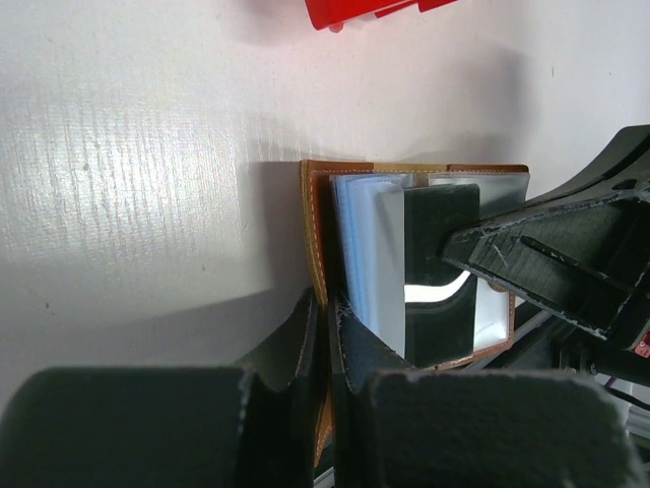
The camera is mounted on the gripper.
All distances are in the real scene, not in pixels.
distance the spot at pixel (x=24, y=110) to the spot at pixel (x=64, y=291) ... 1.7in
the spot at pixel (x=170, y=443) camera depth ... 1.2in
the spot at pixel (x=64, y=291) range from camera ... 4.0in
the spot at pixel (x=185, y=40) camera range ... 4.5in
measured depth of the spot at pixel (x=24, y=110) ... 3.6in
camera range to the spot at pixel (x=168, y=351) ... 4.8in
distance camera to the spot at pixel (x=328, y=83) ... 5.9in
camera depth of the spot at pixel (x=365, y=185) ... 5.3in
